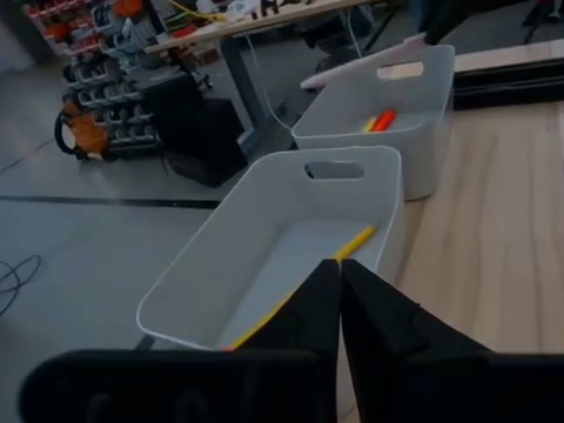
Query: Find the depth of the spot at pixel (347, 135).
Result: 33.3 centimetres
Query: Depth order question: does the spot at pixel (429, 189) come after the spot at pixel (534, 73) going away from the camera? Reply YES or NO.
Result: NO
Query: distance camera the spot at pixel (195, 208)
Result: 217.3 centimetres
Query: How much further away from here is the spot at pixel (448, 60) than the spot at pixel (252, 247)?
Result: 7.3 centimetres
Query: How far does the camera sit from the spot at pixel (301, 168)?
Result: 35.0 centimetres
Query: how far apart the spot at pixel (252, 247) and the spot at pixel (347, 135)
Result: 13.1 centimetres
